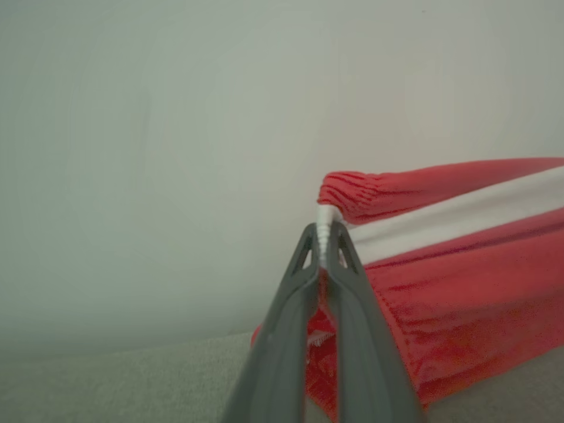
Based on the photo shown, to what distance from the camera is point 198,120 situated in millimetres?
282

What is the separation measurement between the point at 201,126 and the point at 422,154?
24.9 cm

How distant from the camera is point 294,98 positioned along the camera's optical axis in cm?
28.7

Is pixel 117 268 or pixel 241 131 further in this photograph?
pixel 117 268

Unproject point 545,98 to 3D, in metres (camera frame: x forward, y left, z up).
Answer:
(0.326, -0.342, 0.149)

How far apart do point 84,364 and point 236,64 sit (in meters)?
0.253

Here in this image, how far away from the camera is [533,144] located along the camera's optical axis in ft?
1.145

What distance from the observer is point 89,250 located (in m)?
0.317

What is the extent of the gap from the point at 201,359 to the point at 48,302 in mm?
264

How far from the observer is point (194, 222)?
12.68 inches

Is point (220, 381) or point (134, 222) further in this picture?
point (134, 222)

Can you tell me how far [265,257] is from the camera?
35.3cm

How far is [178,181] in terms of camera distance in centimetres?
30.0

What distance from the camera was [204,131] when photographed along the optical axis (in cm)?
28.7

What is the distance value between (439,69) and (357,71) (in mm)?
97

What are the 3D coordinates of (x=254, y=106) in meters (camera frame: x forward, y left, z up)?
(0.284, 0.026, 0.102)

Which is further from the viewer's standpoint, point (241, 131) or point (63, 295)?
point (63, 295)

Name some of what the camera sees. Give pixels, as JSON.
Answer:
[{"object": "white band", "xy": [506, 199]}, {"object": "red garment", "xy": [500, 281]}]
